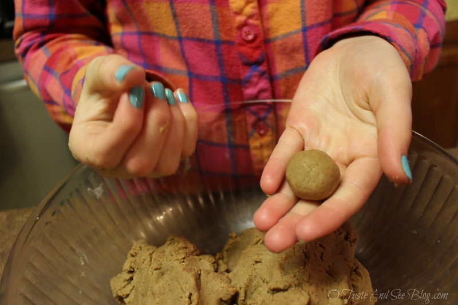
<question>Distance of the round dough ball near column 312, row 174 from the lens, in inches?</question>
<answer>~11.8 in</answer>
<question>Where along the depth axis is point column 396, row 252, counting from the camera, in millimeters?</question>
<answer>~338 mm</answer>
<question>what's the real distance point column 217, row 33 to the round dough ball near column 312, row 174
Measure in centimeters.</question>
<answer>~14.6 cm</answer>
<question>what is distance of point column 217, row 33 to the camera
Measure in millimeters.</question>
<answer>~386 mm</answer>
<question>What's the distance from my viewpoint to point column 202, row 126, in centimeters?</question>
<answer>~40.3 cm</answer>
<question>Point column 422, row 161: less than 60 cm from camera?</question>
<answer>yes</answer>
